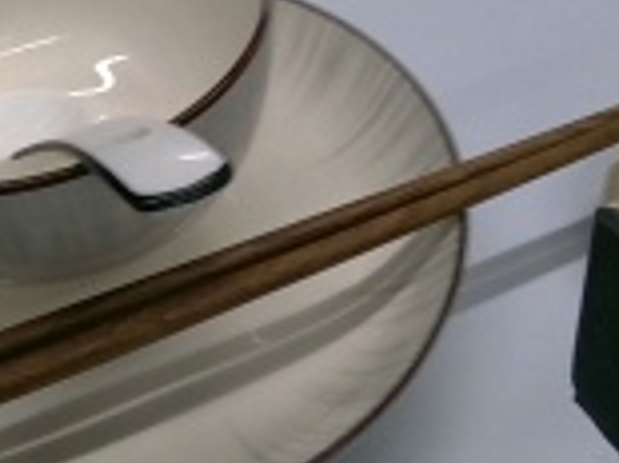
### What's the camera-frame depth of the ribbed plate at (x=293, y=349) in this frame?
208 mm.

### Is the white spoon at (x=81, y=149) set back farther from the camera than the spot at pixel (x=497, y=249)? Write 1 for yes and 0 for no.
0

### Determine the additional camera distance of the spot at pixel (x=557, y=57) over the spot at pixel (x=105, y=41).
55 mm.

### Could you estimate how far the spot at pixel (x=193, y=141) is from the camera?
140 mm.

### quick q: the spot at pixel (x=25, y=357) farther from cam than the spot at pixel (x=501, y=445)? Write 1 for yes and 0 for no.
0

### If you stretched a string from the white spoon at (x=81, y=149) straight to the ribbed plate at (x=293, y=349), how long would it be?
83 mm.

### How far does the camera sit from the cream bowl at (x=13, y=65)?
232 mm.

